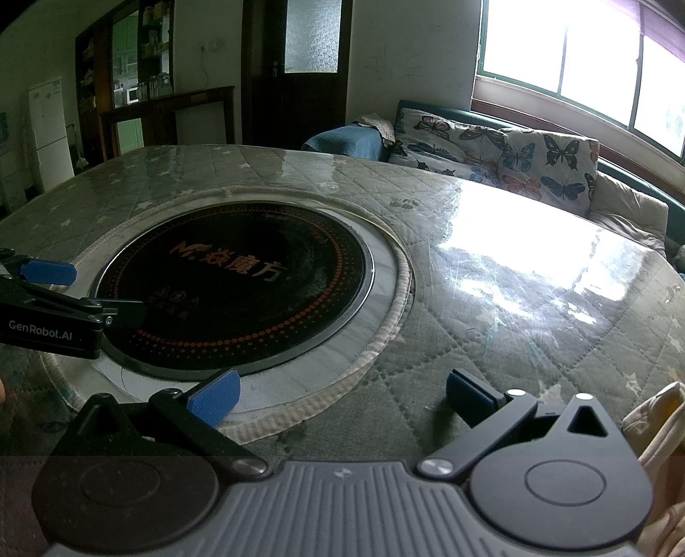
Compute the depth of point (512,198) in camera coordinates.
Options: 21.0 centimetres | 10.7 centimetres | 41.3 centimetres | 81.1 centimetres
41.3 centimetres
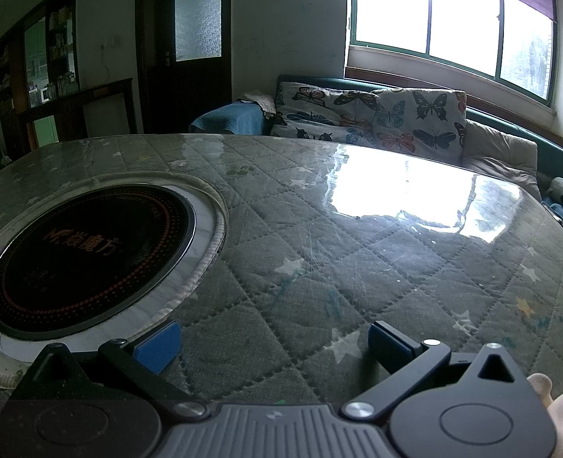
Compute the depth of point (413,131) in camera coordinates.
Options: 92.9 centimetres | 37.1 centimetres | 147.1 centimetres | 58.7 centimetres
147.1 centimetres
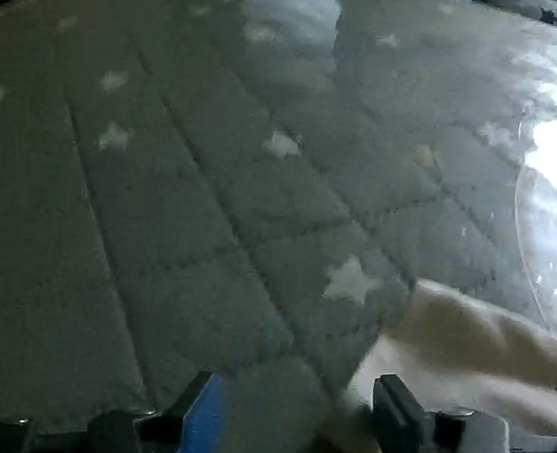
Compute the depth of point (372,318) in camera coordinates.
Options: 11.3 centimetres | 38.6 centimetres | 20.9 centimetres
20.9 centimetres
